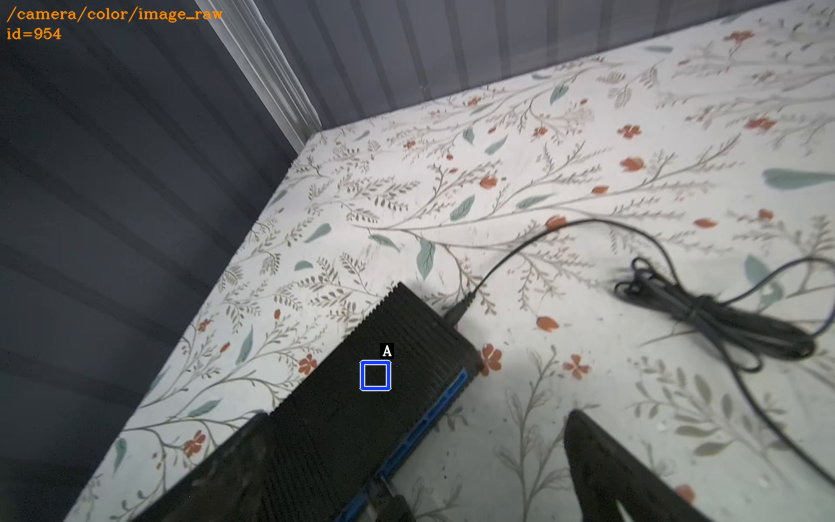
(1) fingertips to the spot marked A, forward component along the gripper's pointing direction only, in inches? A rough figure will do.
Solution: 2
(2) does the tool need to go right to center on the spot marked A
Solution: No
